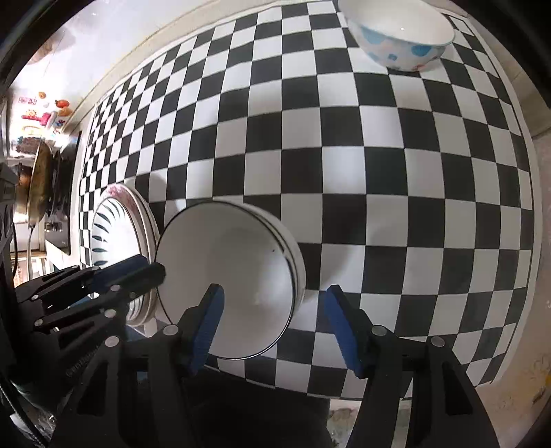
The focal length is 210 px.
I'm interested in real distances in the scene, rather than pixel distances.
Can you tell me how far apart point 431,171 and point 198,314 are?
0.596 feet

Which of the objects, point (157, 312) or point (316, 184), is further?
point (157, 312)

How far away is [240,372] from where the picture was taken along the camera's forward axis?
0.627ft

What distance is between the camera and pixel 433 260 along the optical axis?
12.9 cm

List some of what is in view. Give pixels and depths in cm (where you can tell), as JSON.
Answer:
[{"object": "blue-and-red spotted white bowl", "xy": [399, 38]}, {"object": "black-and-white checkered counter", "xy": [344, 165], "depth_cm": 15.1}]

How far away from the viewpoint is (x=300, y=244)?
165mm

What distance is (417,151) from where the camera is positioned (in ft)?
0.426

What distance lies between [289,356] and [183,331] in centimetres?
12.7

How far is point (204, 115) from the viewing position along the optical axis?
7.58 inches

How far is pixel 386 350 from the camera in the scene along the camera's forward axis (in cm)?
6.0

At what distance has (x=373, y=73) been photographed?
5.35 inches

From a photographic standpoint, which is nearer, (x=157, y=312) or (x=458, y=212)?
(x=458, y=212)

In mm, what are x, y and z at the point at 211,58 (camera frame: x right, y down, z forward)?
(-80, -219, 189)

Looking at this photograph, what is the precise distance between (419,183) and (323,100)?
4.10 inches

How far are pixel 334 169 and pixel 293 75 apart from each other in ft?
0.340

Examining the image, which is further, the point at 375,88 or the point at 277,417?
the point at 277,417

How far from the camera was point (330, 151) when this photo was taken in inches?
6.06

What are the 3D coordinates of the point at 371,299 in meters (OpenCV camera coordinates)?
(0.073, 0.050, 0.148)
